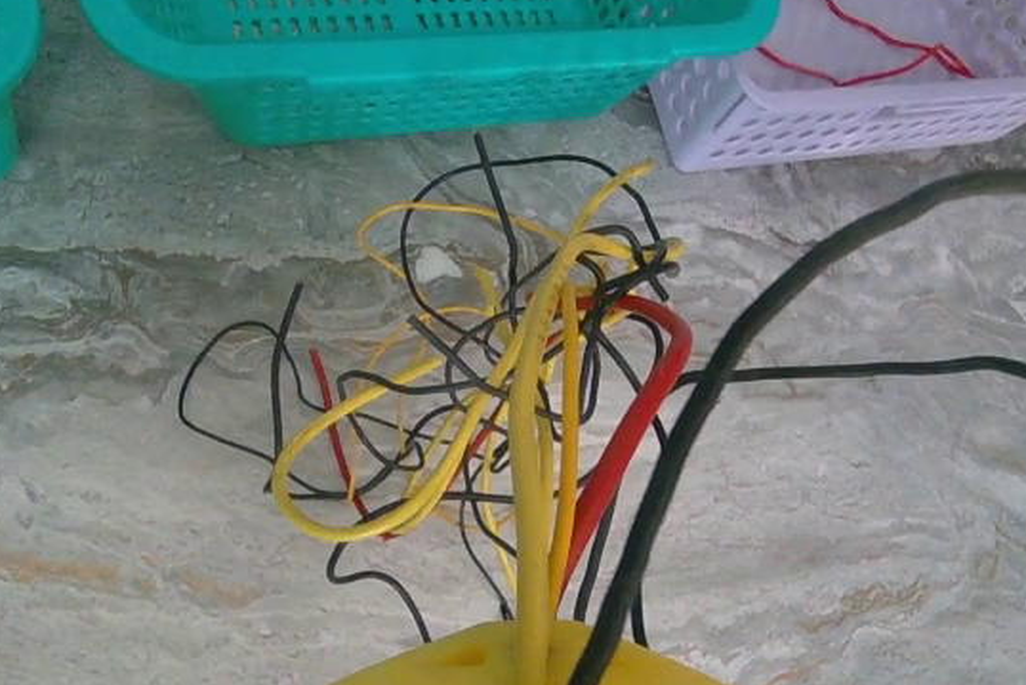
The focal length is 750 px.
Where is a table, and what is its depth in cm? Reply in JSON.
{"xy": [69, 556], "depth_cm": 28.2}
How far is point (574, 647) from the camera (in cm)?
8.3
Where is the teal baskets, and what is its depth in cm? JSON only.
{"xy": [412, 69], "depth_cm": 25.4}
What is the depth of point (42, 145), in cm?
31.8
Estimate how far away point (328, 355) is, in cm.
32.7
